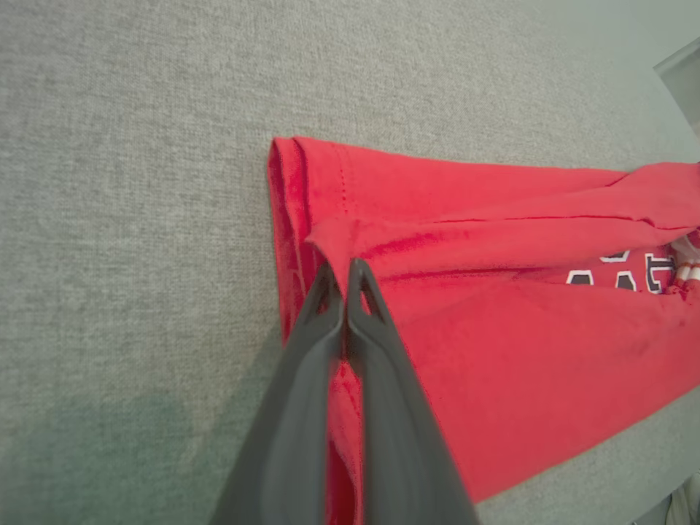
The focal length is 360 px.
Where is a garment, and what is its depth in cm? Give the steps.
Location: (553, 358)
Edges: (511, 485), (530, 167)
Apparent size = sqrt((530 - 511)^2 + (485 - 167)^2) = 319 px
Physical size ≈ 15.3 cm
Depth = focal length * physical size / apparent size = 360 * 15.3 / 319 = 17.3 cm
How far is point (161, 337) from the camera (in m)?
0.099
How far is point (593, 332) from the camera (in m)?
0.173
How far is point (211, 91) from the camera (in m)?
0.125
